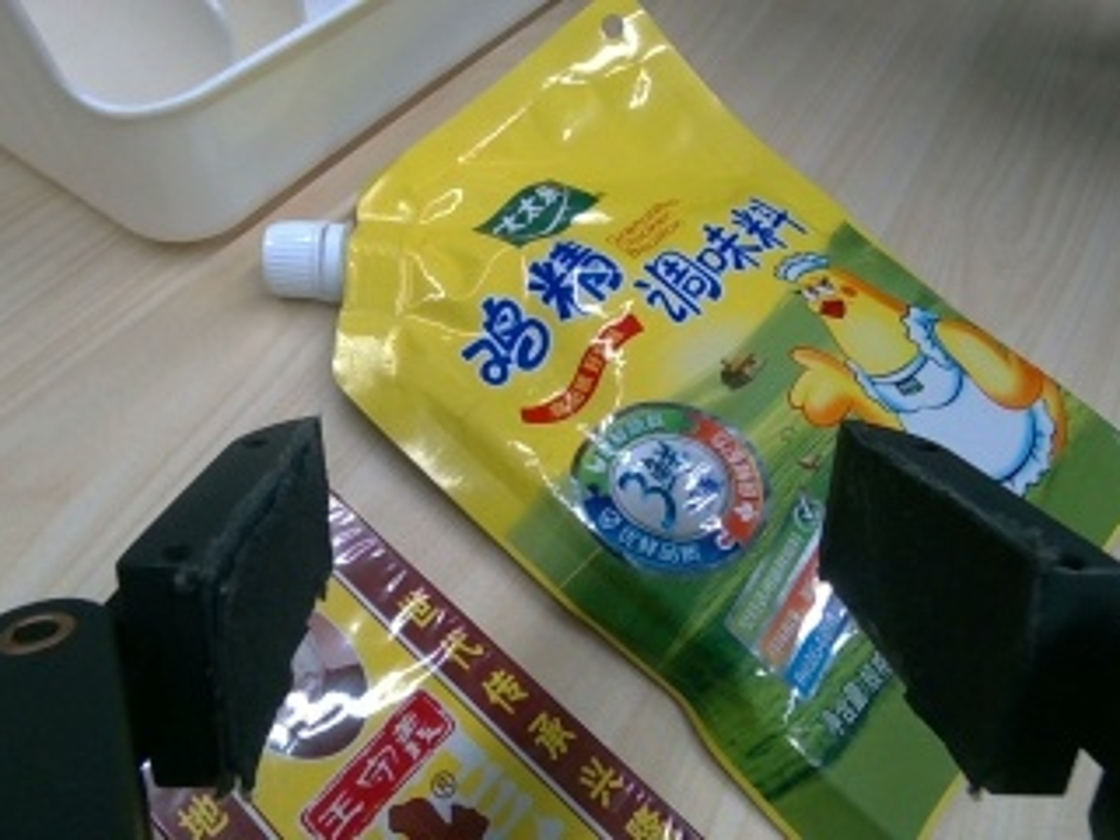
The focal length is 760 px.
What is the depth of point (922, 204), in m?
0.25
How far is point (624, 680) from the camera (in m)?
0.16
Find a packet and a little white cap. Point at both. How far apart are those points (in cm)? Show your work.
Packet: at (631, 313), depth ≈ 18.9 cm
Little white cap: at (302, 243), depth ≈ 19.5 cm
Gap across the image ≈ 8.5 cm
Depth gap = 19.5 - 18.9 = 0.6 cm
Straight-line distance = sqrt(gap across the image^2 + depth gap^2) = sqrt(8.5^2 + 0.6^2) = 8.5 cm
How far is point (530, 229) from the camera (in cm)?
20.7
